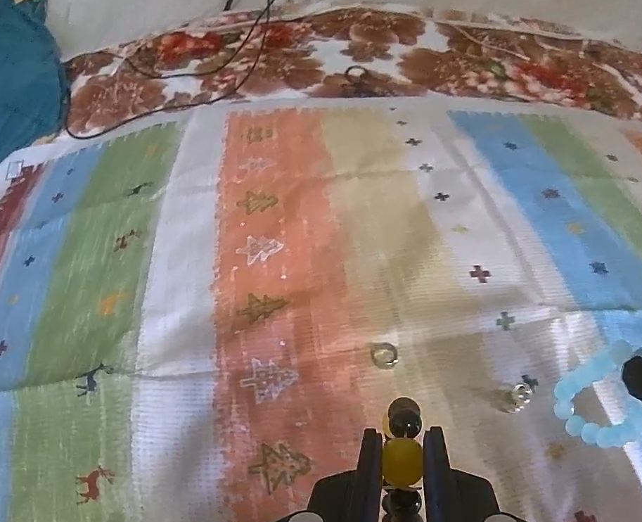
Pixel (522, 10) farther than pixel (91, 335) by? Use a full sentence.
From the camera, pixel (522, 10) is more distant than pixel (91, 335) by 44.3 cm.
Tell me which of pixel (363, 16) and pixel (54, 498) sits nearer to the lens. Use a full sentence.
Out of pixel (363, 16) and pixel (54, 498), closest to the camera is pixel (54, 498).
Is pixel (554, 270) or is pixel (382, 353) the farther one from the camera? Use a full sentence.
In terms of distance to the camera, between pixel (554, 270) and pixel (382, 353) the larger belongs to pixel (554, 270).
